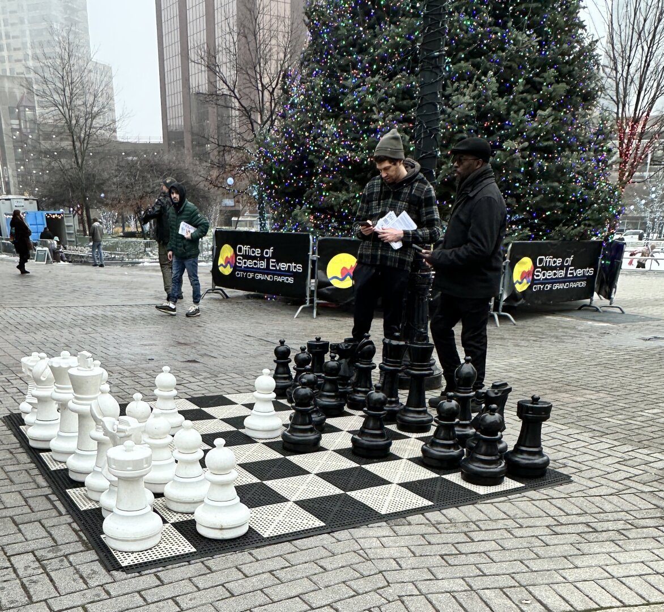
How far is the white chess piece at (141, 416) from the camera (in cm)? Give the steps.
Edges: (138, 392), (141, 443)
Actual size ≈ 24.9 cm
Apparent size = √((141 − 138)² + (443 − 392)²) = 51 px
Focal length ≈ 580 px
Depth = focal length × actual size / apparent size = 580 × 24.9 / 51 = 283.2 cm
